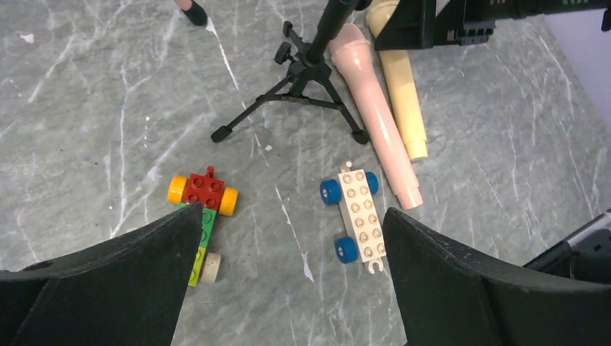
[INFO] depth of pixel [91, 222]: 28 centimetres.
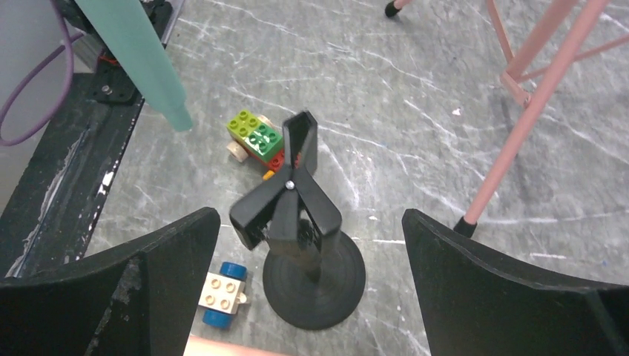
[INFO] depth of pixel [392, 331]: 33 centimetres.
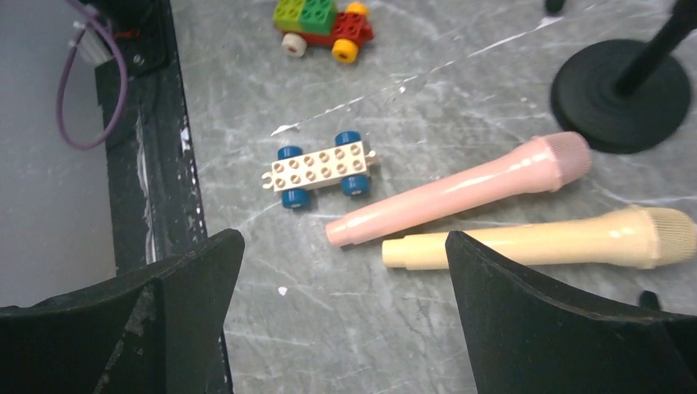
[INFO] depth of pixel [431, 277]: 33 centimetres.
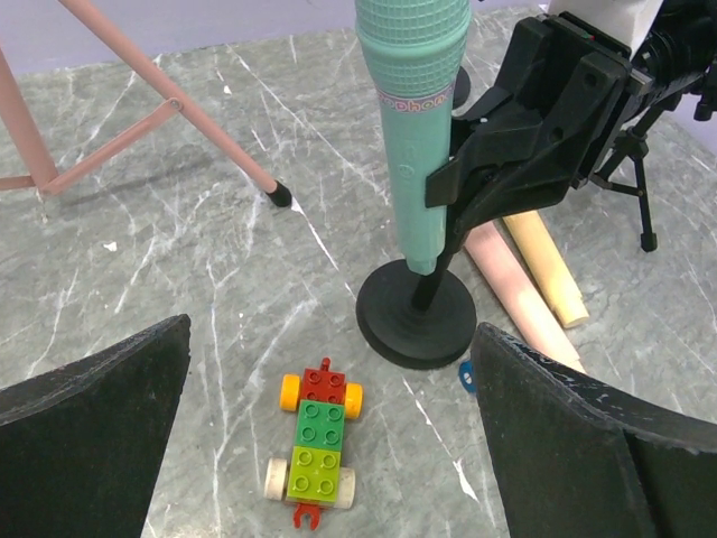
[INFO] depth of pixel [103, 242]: 43 centimetres.
